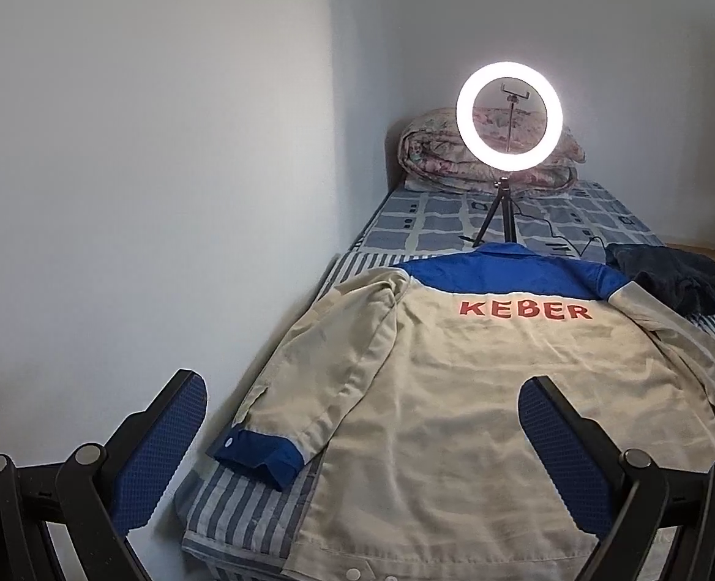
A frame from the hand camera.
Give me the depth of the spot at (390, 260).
0.776 m
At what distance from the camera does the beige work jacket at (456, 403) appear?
0.423 m
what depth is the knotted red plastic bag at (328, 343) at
No knotted red plastic bag in view, so I can't say.
